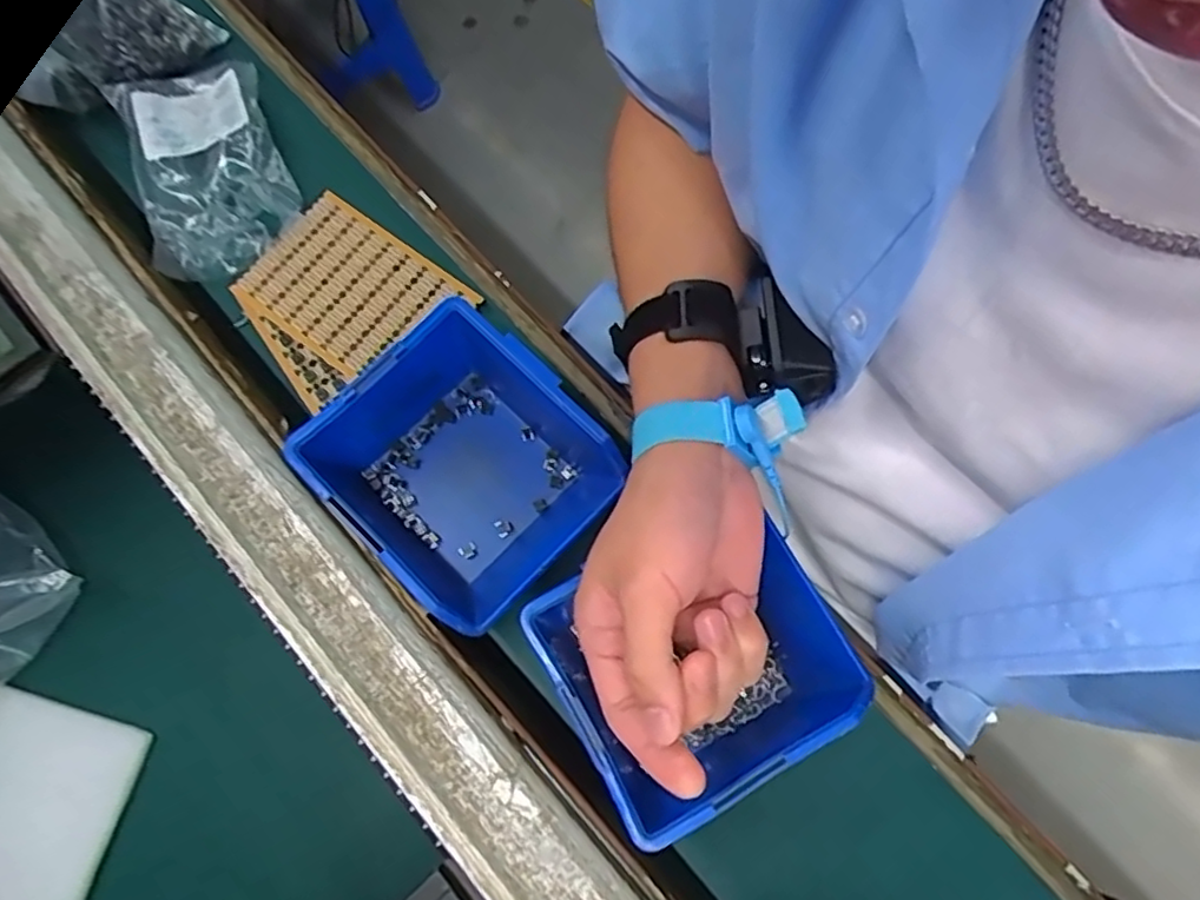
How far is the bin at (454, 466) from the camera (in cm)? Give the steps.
Edges: (369, 366), (554, 561)
True size ≈ 14.3 cm
Apparent size = √((554 - 369)² + (561 - 366)²) = 269 px
Focal length ≈ 740 px
Distance from the camera = focal length · true size / apparent size = 740 · 14.3 / 269 = 39.3 cm
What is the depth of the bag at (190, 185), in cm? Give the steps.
Edges: (173, 77), (234, 277)
True size ≈ 13.4 cm
Apparent size = √((234 - 173)² + (277 - 77)²) = 209 px
Distance from the camera = focal length · true size / apparent size = 740 · 13.4 / 209 = 47.4 cm
